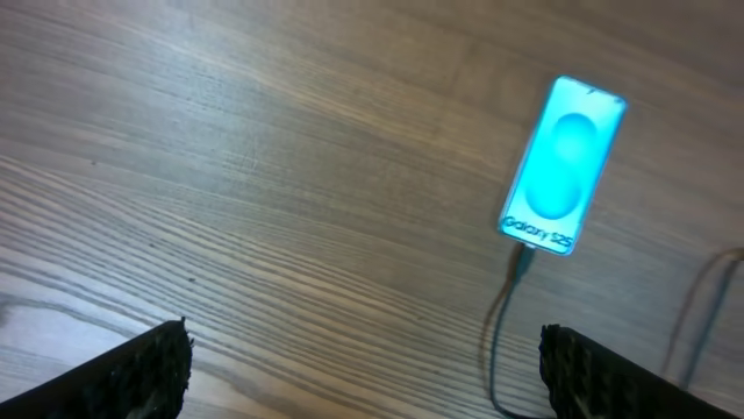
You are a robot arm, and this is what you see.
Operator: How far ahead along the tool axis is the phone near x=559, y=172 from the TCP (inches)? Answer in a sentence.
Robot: The remaining forward travel before the fingers are even with the phone near x=559, y=172 is 9.4 in.
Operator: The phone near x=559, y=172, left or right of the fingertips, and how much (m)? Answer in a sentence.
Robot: The lateral move that lines the hand up with the phone near x=559, y=172 is 0.164 m right.
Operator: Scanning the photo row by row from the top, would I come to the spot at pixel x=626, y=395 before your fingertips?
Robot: No.
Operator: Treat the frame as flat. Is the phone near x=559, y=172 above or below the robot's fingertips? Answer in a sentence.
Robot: In the frame, the phone near x=559, y=172 is above the robot's fingertips.
